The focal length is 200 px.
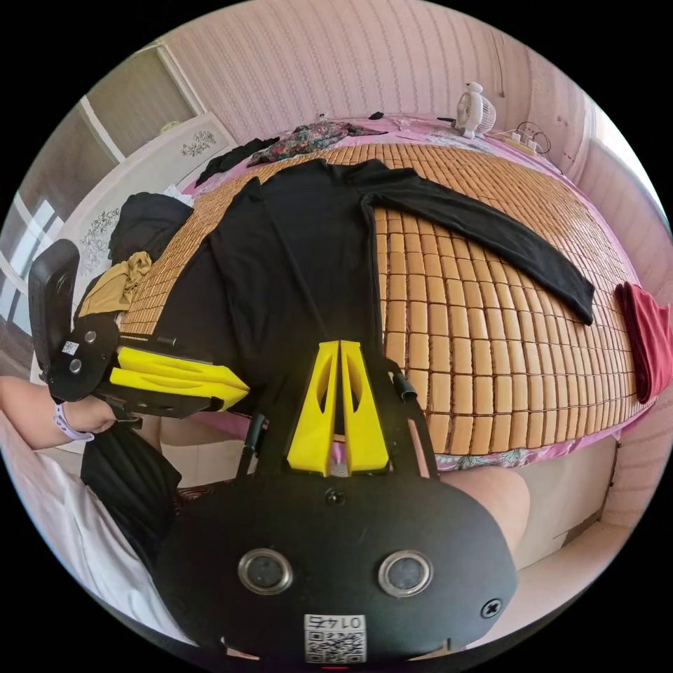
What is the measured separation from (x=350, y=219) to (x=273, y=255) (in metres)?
0.133

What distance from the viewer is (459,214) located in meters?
0.231

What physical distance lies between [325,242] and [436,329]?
18.9 centimetres

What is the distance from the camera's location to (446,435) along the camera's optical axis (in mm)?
149

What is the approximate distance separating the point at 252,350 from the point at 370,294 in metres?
0.151

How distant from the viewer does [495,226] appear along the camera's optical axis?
20.8cm

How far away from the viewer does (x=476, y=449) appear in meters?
0.138

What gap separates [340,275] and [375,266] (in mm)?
44

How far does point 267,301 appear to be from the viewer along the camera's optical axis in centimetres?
23.9

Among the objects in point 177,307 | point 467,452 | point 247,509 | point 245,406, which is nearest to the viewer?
point 247,509

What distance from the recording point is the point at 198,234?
41.5 centimetres

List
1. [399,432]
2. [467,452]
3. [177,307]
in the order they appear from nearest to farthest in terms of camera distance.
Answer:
1. [399,432]
2. [467,452]
3. [177,307]

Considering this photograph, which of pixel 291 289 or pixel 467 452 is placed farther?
pixel 291 289

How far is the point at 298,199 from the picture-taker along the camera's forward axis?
333mm

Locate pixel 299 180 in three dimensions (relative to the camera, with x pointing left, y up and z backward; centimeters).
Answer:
(9.1, 39.1, -37.3)

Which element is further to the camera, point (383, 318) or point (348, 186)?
point (348, 186)

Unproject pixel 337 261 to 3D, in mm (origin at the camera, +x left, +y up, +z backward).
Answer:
(0, 105, -240)

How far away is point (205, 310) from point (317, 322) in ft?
0.639

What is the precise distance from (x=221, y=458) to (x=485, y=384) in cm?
95.3

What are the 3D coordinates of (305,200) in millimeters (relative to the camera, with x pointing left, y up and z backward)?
(64, 281, -325)

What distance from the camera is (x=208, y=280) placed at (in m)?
0.291

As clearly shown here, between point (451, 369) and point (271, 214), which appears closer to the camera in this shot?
point (451, 369)

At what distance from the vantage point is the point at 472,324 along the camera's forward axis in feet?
0.582
